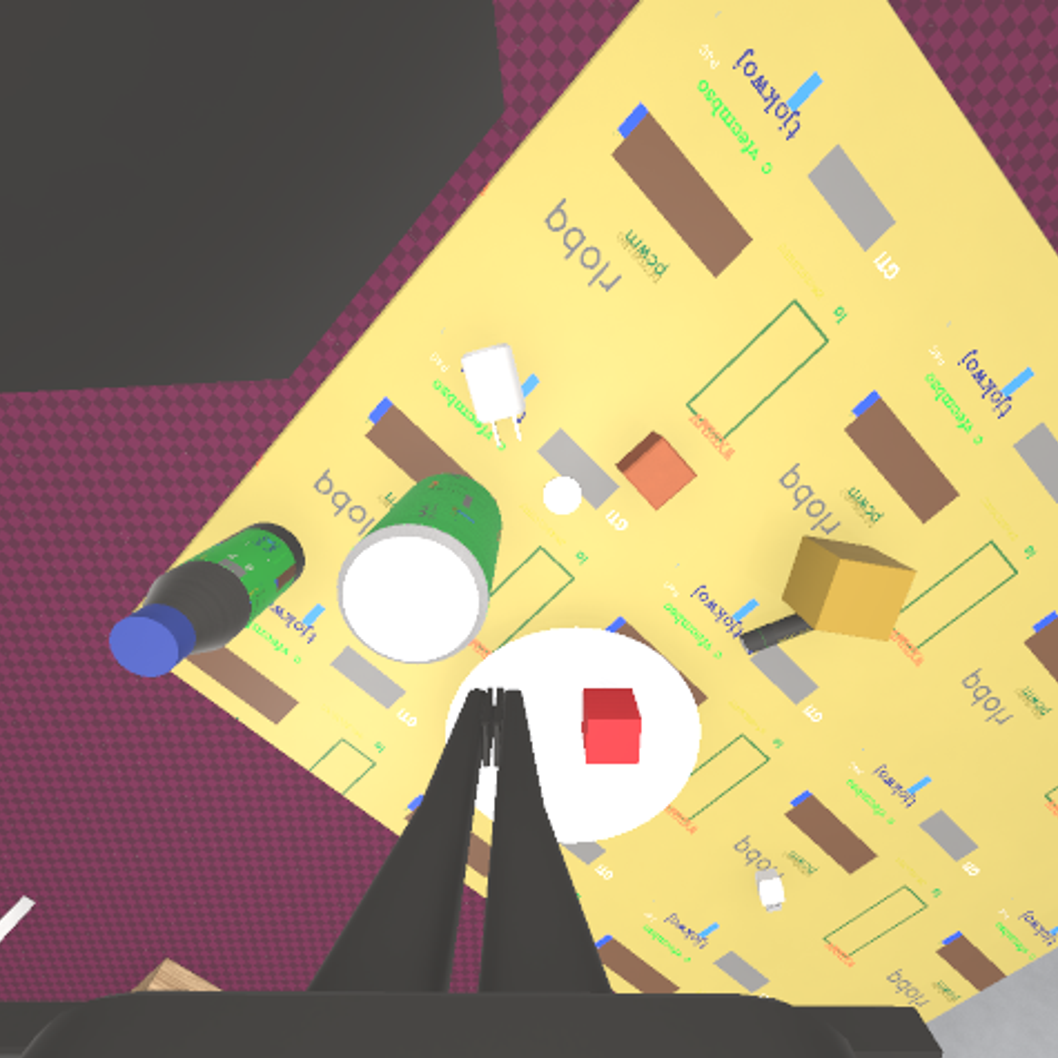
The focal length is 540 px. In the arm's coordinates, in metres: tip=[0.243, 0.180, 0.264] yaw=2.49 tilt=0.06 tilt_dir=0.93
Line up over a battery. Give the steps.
Battery: pixel (774, 633)
Spot straight below the gripper: (514, 524)
Offset right in the image ≈ 0.171 m
Offset up in the image ≈ -0.069 m
Image right, in the arm's axes = (cos(yaw), sin(yaw)) = (cos(2.49), sin(2.49)) = (-0.795, 0.606)
Image up, in the arm's axes = (-sin(yaw), cos(yaw)) = (-0.606, -0.795)
Move = offset right × image right + offset up × image up = 0.171 × (-0.795, 0.606) + (-0.069) × (-0.606, -0.795) = (-0.094, 0.158) m
Goal = tip + move = (0.243, 0.180) + (-0.094, 0.158) = (0.149, 0.338) m
Length of the move = √((-0.094)² + 0.158²) = 0.184 m
Already lined up (within 0.02 m)? 0.184 ≥ 0.02, so no
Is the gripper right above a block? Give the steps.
Block: pixel (611, 727)
Spot straight below the gripper: (514, 524)
Offset right in the image ≈ 0.063 m
Offset up in the image ≈ -0.122 m
Image right, in the arm's axes = (cos(yaw), sin(yaw)) = (cos(2.49), sin(2.49)) = (-0.795, 0.606)
Image up, in the arm's axes = (-sin(yaw), cos(yaw)) = (-0.606, -0.795)
Move = offset right × image right + offset up × image up = 0.063 × (-0.795, 0.606) + (-0.122) × (-0.606, -0.795) = (0.024, 0.135) m
Goal = tip + move = (0.243, 0.180) + (0.024, 0.135) = (0.267, 0.315) m
Length of the move = √(0.024² + 0.135²) = 0.137 m
Lined up (within 0.02 m)? 0.137 ≥ 0.02, so no
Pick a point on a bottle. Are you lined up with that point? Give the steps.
Bottle: pixel (208, 600)
Spot straight below the gripper: (514, 524)
Offset right in the image ≈ -0.146 m
Offset up in the image ≈ -0.012 m
Image right, in the arm's axes = (cos(yaw), sin(yaw)) = (cos(2.49), sin(2.49)) = (-0.795, 0.606)
Image up, in the arm's axes = (-sin(yaw), cos(yaw)) = (-0.606, -0.795)
Move = offset right × image right + offset up × image up = -0.146 × (-0.795, 0.606) + (-0.012) × (-0.606, -0.795) = (0.123, -0.079) m
Goal = tip + move = (0.243, 0.180) + (0.123, -0.079) = (0.366, 0.101) m
Length of the move = √(0.123² + (-0.079)²) = 0.146 m
Lined up (within 0.02 m)? 0.146 ≥ 0.02, so no
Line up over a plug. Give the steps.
Plug: pixel (493, 384)
Spot straight below the gripper: (514, 524)
Offset right in the image ≈ -0.011 m
Offset up in the image ≈ 0.089 m
Image right, in the arm's axes = (cos(yaw), sin(yaw)) = (cos(2.49), sin(2.49)) = (-0.795, 0.606)
Image up, in the arm's axes = (-sin(yaw), cos(yaw)) = (-0.606, -0.795)
Move = offset right × image right + offset up × image up = -0.011 × (-0.795, 0.606) + 0.089 × (-0.606, -0.795) = (-0.045, -0.077) m
Goal = tip + move = (0.243, 0.180) + (-0.045, -0.077) = (0.198, 0.103) m
Length of the move = √((-0.045)² + (-0.077)²) = 0.089 m
Already lined up (within 0.02 m)? 0.089 ≥ 0.02, so no
